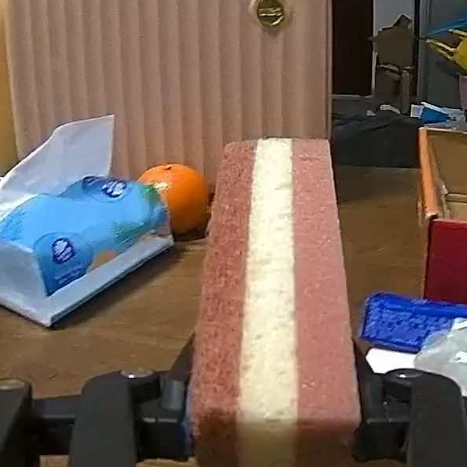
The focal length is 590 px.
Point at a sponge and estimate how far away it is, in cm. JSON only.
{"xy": [273, 299], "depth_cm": 12.1}
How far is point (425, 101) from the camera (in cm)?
310.3
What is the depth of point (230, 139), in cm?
52.5
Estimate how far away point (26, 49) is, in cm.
51.1
